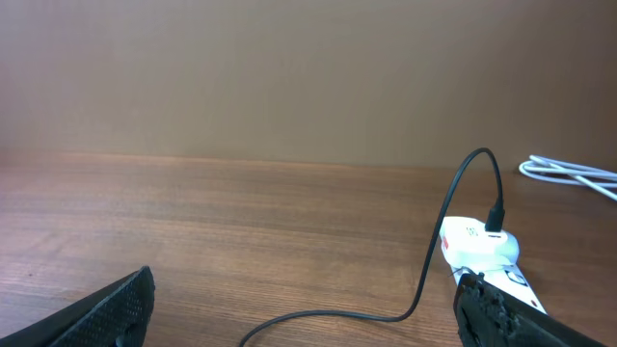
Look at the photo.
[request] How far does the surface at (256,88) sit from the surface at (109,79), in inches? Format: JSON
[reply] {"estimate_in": 12.3}
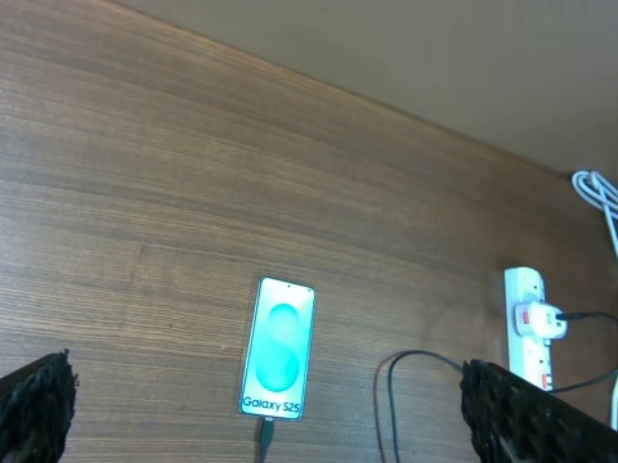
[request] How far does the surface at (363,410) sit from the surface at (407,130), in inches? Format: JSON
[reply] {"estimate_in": 16.1}
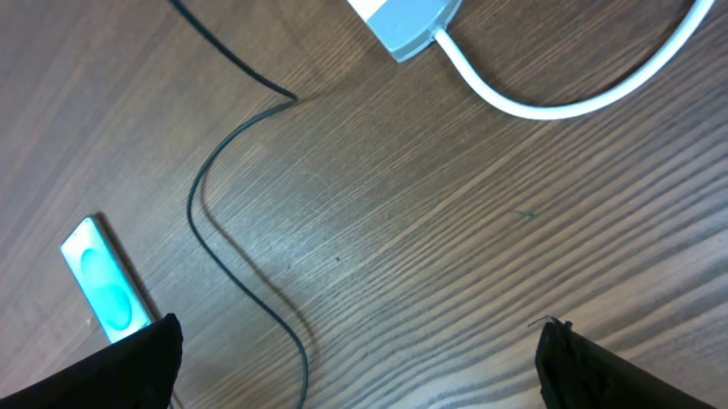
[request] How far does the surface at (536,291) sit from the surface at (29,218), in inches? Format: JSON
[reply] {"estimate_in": 21.3}
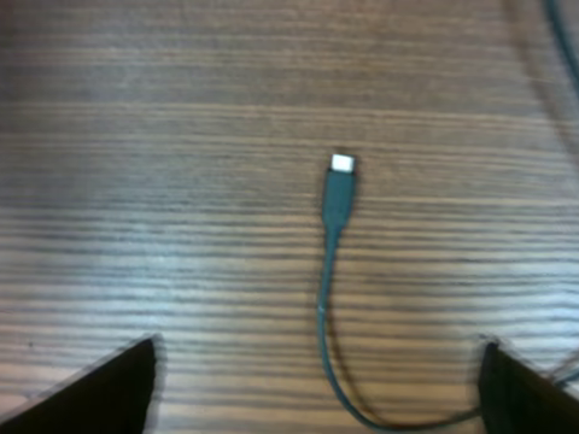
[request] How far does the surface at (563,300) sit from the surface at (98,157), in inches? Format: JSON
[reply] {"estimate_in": 8.7}
